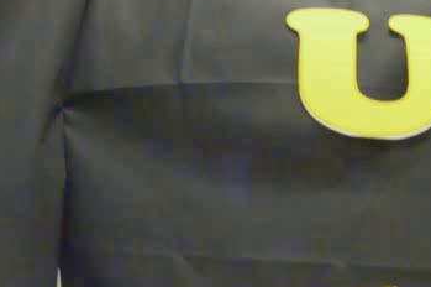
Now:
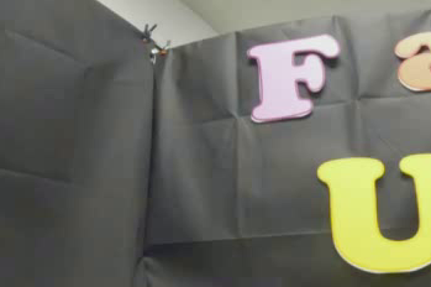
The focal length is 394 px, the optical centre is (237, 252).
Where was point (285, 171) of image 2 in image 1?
[248, 17]
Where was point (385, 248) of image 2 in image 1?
[364, 107]
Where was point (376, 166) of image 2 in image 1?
[359, 19]
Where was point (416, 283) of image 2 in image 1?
[398, 159]
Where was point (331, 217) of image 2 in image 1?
[299, 66]
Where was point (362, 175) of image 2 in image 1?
[341, 26]
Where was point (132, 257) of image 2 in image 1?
[47, 109]
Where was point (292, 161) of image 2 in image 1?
[257, 9]
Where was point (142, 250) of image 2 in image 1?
[61, 100]
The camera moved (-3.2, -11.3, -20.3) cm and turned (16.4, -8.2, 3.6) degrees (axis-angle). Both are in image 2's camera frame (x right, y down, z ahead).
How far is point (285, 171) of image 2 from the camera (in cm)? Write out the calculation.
Match in image 1: (248, 17)
Lens distortion: too large to triangulate
Depth ≈ 106.9 cm
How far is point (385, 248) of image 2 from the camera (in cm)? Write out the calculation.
Match in image 1: (364, 107)
Lens distortion: too large to triangulate
Depth ≈ 92.4 cm
